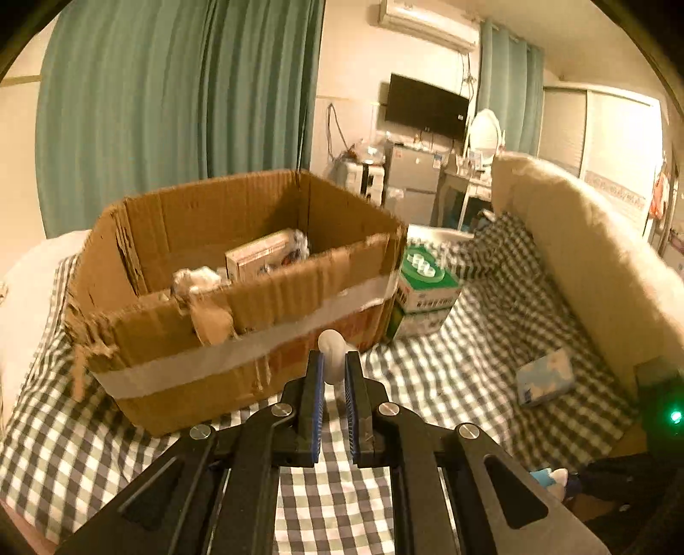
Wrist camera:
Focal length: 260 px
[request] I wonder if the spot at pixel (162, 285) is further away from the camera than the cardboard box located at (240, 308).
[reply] Yes
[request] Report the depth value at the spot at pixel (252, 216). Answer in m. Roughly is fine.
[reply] Around 0.33 m
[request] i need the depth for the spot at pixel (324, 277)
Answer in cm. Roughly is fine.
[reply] Around 16 cm
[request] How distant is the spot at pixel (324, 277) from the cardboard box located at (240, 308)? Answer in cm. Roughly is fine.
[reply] Around 5 cm
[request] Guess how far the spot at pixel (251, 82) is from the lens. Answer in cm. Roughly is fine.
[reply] Around 133 cm
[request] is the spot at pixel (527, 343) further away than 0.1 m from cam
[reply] Yes
